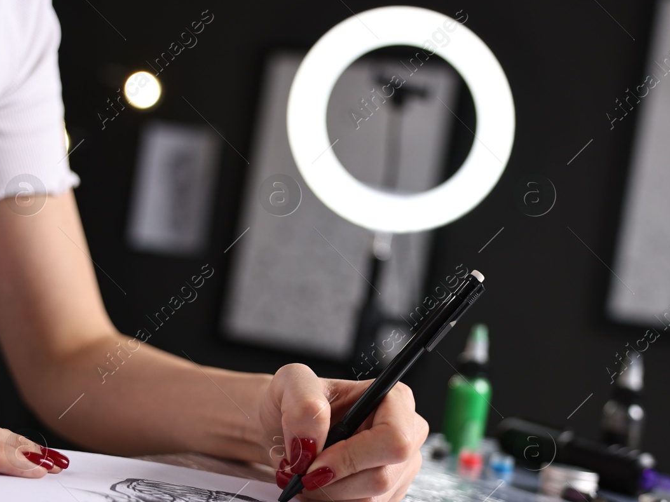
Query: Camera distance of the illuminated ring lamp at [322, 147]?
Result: I'd estimate 4.1 ft.
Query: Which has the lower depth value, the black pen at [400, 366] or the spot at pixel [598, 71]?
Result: The black pen at [400, 366] is closer to the camera.
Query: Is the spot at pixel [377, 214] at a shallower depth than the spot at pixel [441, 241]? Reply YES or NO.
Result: YES
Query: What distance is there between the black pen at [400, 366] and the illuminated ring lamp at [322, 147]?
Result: Best guess: 2.4 ft.
